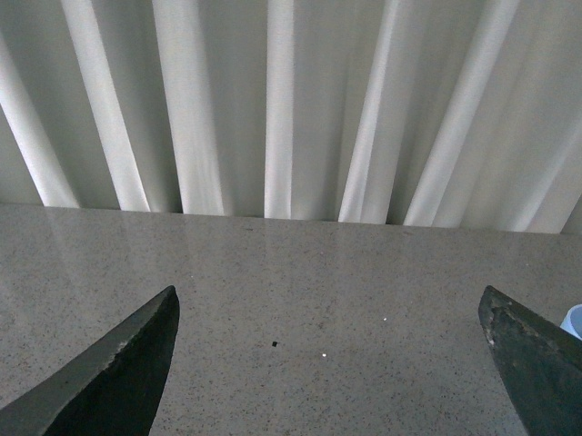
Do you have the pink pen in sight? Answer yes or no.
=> No.
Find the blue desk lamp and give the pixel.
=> I don't see the blue desk lamp anywhere in the frame.
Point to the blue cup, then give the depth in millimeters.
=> (x=573, y=319), 349mm
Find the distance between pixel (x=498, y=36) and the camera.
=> Maybe 459mm.
